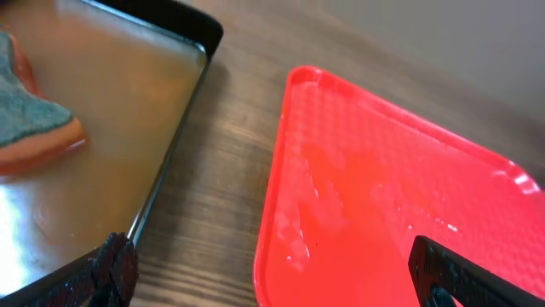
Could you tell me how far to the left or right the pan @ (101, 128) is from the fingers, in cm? For the pan @ (101, 128): 12.4 centimetres to the left.
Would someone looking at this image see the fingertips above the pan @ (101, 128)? No.
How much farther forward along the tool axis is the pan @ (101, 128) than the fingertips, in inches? About 4.6 inches.
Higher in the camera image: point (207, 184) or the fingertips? In the camera image, point (207, 184) appears higher than the fingertips.
